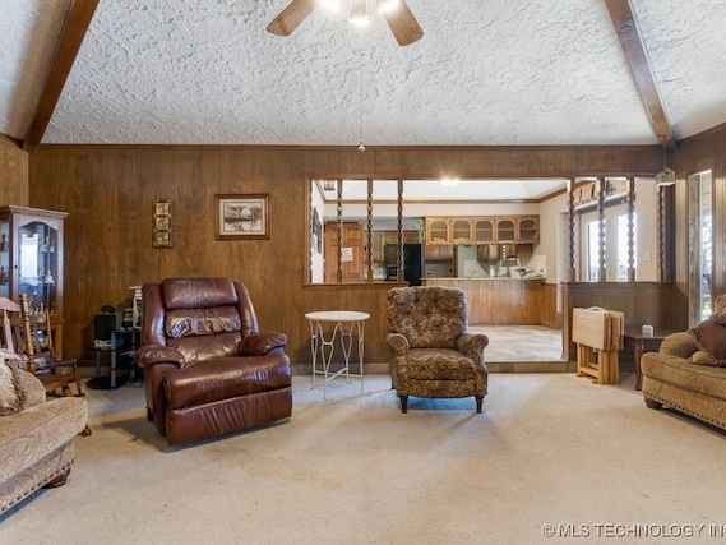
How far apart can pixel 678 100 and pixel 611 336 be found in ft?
7.52

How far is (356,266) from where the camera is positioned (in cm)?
887

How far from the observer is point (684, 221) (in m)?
4.53

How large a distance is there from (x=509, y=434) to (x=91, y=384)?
3916mm

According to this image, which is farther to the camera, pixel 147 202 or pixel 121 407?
pixel 147 202

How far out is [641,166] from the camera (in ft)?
15.7

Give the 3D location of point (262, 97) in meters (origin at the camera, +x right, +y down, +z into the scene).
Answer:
(-0.93, -1.62, 3.84)

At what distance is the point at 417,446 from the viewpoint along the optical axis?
2.65m

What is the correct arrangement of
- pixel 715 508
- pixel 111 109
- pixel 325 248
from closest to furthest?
pixel 715 508 → pixel 111 109 → pixel 325 248

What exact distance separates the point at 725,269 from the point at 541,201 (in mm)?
4295

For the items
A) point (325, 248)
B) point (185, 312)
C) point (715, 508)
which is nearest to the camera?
point (715, 508)

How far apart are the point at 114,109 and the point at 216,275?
1.87m

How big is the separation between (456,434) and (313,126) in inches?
127

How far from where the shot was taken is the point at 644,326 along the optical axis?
4263 millimetres

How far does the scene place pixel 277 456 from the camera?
8.24 ft

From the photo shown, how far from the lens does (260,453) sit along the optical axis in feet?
8.37

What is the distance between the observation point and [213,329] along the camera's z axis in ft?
11.2

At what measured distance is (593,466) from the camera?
92.6 inches

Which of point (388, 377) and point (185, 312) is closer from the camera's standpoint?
point (185, 312)

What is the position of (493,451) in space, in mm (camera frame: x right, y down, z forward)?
(807, 1107, 2562)

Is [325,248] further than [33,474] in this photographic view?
Yes

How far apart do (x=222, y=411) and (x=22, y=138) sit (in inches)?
148

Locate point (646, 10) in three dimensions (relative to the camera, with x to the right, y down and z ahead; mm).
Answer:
(2017, -1863, 2933)
